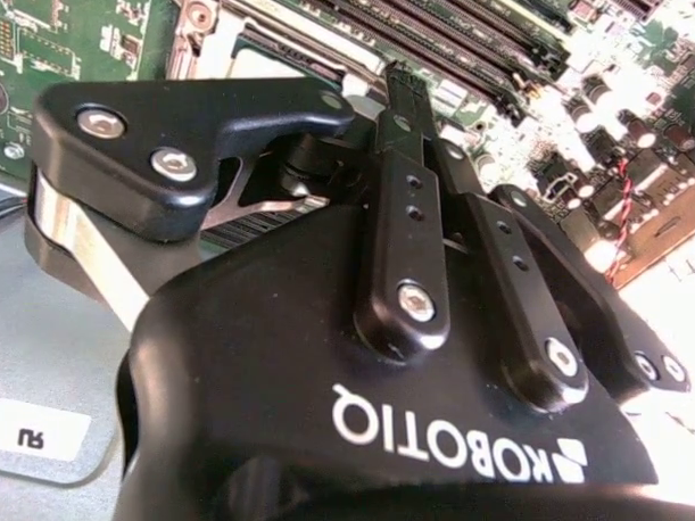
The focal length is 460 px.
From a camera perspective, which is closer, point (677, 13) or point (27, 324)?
point (677, 13)

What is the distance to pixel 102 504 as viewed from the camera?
15.1cm

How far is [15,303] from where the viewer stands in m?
0.18

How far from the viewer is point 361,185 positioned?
0.10 m

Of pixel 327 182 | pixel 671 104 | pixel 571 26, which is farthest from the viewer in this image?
pixel 671 104

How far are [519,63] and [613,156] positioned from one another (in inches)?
2.10

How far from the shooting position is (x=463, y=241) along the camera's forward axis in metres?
0.09

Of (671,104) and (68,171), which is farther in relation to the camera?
(671,104)

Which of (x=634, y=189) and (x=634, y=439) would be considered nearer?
(x=634, y=439)

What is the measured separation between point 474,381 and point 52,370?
6.63 inches

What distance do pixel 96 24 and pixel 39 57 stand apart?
0.100 feet

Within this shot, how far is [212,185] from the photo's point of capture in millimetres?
73

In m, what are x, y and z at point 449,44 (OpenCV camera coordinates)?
(0.037, -0.078, 0.161)

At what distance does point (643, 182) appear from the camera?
0.18 meters

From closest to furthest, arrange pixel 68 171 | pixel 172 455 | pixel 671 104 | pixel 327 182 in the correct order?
pixel 172 455, pixel 68 171, pixel 327 182, pixel 671 104

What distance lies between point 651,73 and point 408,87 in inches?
4.07

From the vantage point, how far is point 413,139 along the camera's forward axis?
0.11 m

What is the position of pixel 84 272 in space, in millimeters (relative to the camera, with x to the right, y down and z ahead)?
(-48, 2, 83)

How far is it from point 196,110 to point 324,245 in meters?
0.04

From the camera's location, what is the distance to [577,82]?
17.0 centimetres

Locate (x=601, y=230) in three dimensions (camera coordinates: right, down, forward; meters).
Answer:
(0.109, -0.013, 0.193)

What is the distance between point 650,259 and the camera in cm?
18.6

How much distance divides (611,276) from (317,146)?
161 millimetres
